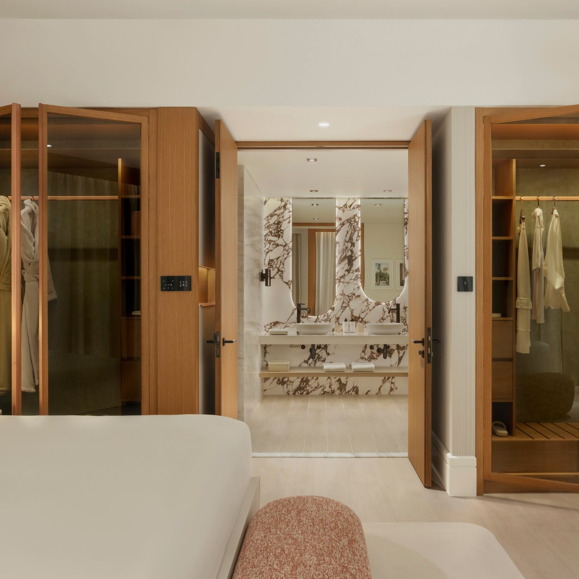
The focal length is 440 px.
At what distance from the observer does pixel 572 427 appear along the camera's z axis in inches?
106

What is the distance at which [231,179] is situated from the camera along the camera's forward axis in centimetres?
311

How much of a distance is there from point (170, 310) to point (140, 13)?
175 cm

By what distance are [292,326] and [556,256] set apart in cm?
336

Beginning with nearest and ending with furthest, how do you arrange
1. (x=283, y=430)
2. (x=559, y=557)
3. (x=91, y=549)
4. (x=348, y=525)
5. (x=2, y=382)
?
(x=91, y=549) → (x=348, y=525) → (x=559, y=557) → (x=2, y=382) → (x=283, y=430)

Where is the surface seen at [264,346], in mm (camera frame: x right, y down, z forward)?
(-306, 715, 5484)

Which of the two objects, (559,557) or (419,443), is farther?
(419,443)

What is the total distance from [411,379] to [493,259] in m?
1.05

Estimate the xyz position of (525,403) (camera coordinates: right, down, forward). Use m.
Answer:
(1.47, 0.71, 2.74)

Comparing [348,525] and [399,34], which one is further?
[399,34]

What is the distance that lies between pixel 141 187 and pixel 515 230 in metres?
2.32

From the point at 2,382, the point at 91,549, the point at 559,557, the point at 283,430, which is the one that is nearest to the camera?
the point at 91,549

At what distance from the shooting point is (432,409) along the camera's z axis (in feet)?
10.5

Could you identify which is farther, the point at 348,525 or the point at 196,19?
the point at 196,19

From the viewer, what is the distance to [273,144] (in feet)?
11.1

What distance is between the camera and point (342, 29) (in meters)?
2.64

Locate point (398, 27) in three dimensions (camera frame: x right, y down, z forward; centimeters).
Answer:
(65, -157, 264)

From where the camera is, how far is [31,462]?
134 centimetres

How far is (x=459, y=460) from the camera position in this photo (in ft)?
8.84

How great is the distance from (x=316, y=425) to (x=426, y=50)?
3190 mm

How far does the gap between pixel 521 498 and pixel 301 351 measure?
10.4 feet

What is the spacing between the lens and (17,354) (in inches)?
95.8

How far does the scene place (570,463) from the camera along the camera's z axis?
2705 millimetres
